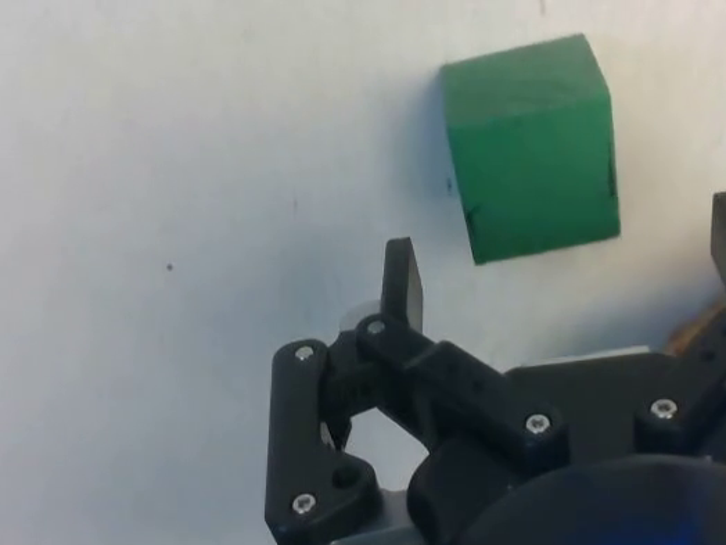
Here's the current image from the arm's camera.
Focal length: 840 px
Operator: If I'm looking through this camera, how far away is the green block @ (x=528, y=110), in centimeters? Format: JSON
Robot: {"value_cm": 24.8}
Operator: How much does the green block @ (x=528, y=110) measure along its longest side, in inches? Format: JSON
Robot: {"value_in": 2.6}
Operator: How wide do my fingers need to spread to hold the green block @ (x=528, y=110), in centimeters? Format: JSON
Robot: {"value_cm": 4.7}
